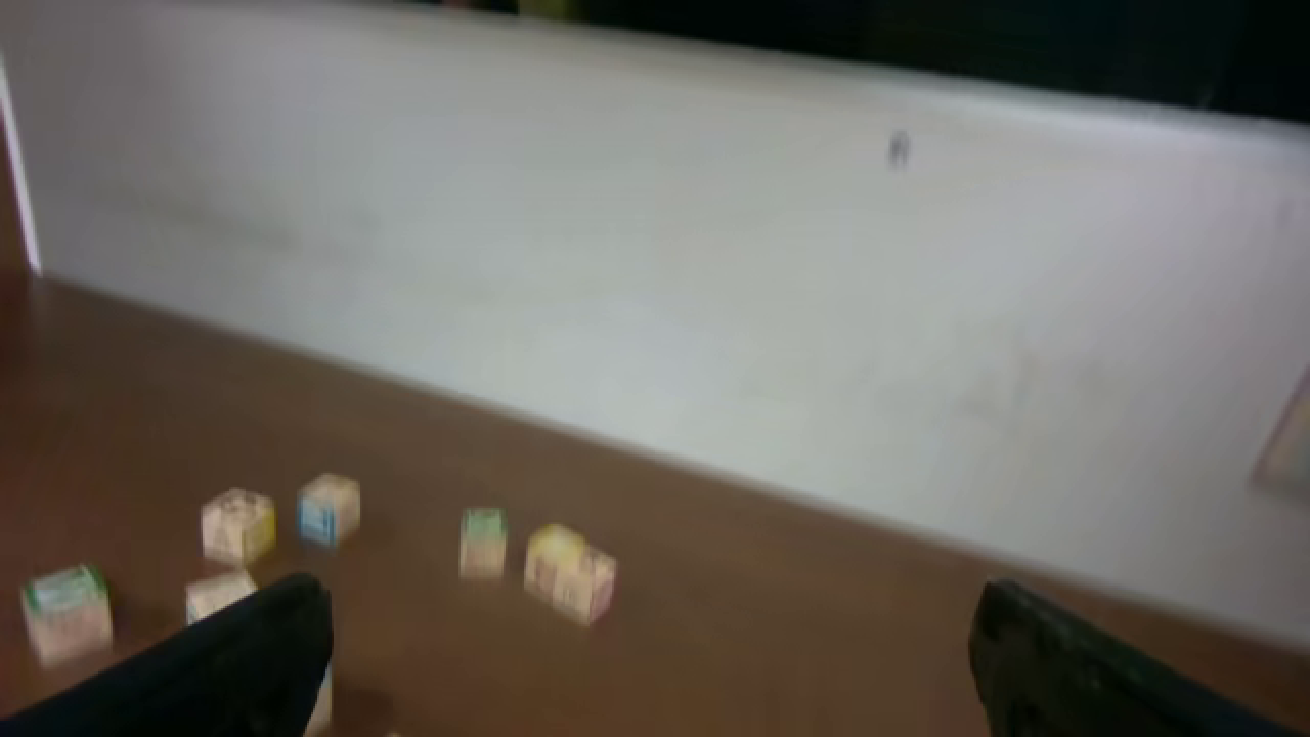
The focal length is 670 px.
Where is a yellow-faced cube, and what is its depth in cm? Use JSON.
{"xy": [238, 525], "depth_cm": 42.5}
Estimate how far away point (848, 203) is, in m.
0.571
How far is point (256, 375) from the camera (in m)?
0.701
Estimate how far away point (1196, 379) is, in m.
0.530
